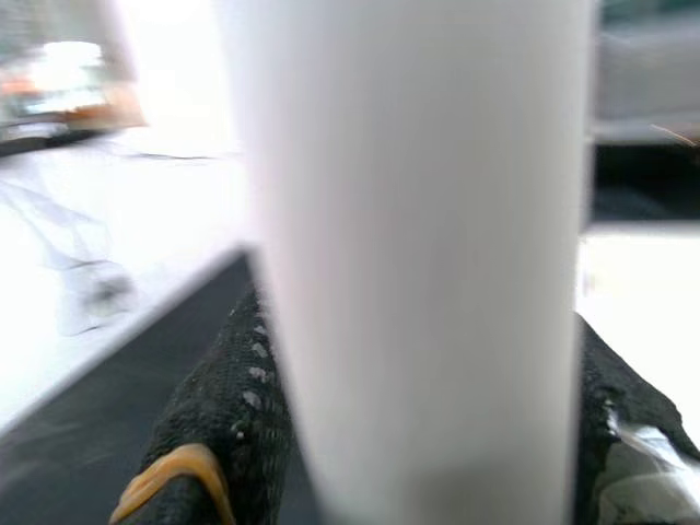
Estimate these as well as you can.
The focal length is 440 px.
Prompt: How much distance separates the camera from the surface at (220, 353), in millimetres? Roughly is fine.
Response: 67

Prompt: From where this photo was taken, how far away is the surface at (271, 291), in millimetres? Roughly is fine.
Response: 63

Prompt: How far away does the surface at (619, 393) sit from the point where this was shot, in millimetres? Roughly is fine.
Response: 62

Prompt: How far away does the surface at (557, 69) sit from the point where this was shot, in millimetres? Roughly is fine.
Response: 53

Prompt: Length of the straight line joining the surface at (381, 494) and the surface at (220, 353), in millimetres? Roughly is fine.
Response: 31

